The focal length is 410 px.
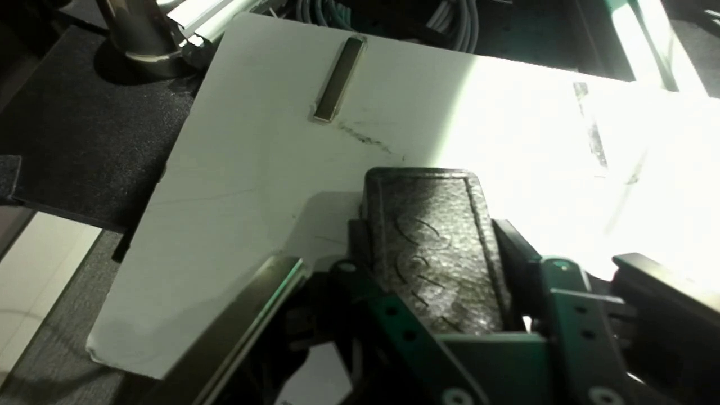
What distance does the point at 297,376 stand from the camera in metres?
0.167

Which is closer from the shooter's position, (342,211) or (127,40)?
(342,211)

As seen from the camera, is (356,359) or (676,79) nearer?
(356,359)

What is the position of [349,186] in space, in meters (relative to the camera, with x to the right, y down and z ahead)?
(-0.005, -0.008, 0.206)

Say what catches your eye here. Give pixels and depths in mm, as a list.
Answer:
- eraser (432, 225): 154 mm
- small white tabletop (235, 168): 211 mm
- metal strip (340, 79): 232 mm

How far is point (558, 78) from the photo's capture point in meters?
0.239

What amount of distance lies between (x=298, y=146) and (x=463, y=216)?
0.100 m

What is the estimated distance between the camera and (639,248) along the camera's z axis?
195 mm

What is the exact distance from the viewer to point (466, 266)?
144mm

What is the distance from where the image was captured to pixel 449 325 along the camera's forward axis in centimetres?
13.1

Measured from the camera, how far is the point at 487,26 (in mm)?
314

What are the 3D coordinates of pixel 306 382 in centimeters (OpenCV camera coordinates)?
(-2.2, 7.2, 16.6)

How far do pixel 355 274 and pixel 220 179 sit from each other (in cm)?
11.8

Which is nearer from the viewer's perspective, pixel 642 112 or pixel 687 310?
pixel 687 310

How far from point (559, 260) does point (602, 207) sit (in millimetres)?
97

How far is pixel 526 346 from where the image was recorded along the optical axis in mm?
95

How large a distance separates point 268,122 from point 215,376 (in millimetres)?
163

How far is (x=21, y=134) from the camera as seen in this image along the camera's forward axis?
27.4 centimetres
